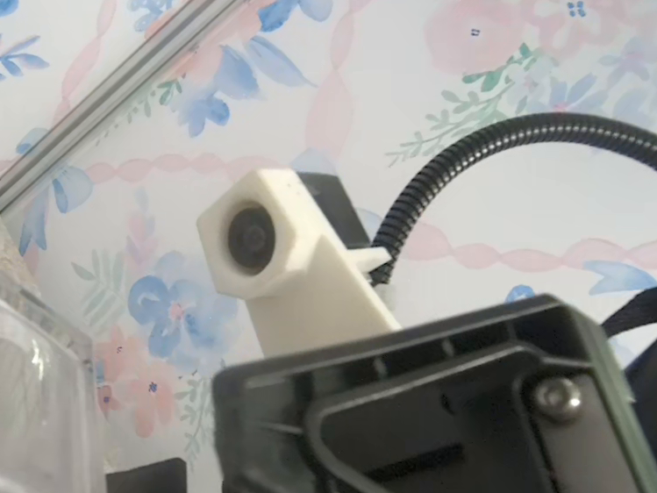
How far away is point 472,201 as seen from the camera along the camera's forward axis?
0.735 metres

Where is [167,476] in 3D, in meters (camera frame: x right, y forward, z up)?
(-0.050, 0.178, -0.069)

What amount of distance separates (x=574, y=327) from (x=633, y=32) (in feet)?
2.300

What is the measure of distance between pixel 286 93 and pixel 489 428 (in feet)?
2.253

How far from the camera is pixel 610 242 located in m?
0.723

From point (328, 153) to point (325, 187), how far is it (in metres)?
0.565

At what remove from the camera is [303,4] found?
0.781 metres

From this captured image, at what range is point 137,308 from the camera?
2.461 ft

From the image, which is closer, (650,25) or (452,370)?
(452,370)

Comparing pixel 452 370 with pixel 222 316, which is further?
pixel 222 316

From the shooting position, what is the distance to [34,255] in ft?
2.505

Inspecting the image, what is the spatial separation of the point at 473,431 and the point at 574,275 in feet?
2.083

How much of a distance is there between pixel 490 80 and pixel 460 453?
67.9 cm

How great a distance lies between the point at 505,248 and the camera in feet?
2.385

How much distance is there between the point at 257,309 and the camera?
0.187 m

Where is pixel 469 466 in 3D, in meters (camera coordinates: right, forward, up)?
(0.024, 0.119, -0.038)

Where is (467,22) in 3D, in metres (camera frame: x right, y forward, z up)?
(0.136, 0.767, 0.227)

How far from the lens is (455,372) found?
118 mm

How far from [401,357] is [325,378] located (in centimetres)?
1.7

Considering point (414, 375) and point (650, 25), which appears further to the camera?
point (650, 25)

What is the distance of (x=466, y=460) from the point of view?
0.120 metres
